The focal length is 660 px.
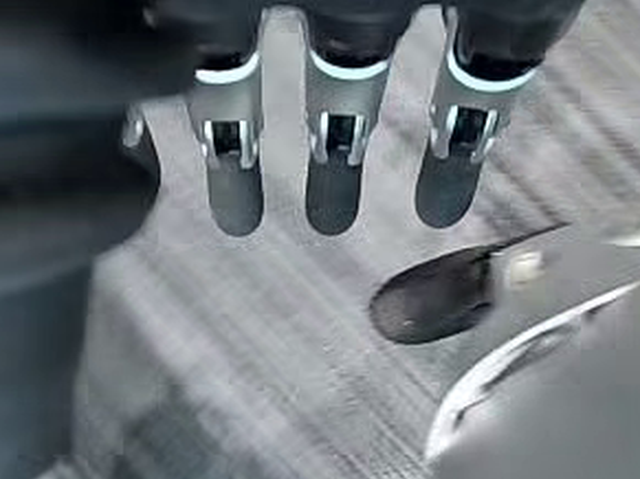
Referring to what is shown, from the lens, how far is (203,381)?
0.640 meters

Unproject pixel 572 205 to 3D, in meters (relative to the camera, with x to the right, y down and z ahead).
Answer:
(0.220, -0.026, 0.612)

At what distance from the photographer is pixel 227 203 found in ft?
0.587

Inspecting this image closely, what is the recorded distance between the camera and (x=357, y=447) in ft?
2.008

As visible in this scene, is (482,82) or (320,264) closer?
(482,82)

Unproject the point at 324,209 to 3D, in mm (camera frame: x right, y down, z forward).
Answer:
(1, -8, 191)

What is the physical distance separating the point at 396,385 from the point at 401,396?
0.037 feet

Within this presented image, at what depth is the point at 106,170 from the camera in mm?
63

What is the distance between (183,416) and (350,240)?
0.783ft

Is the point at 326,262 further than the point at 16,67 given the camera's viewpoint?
Yes

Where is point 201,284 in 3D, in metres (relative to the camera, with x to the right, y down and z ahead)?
(-0.117, 0.044, 0.653)

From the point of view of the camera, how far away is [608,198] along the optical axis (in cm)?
60.9

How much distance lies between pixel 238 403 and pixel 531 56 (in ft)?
1.810

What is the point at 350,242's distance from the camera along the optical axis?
2.098ft

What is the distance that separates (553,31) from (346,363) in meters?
0.525

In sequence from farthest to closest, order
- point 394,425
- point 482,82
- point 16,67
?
point 394,425
point 482,82
point 16,67

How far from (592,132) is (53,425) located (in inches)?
24.22

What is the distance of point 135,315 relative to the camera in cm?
65.8

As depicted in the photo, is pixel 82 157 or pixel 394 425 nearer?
pixel 82 157

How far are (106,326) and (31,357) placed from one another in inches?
24.80

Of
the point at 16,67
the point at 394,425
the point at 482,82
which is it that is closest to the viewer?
the point at 16,67

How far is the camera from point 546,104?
0.624 metres

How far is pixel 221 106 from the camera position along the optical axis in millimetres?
145
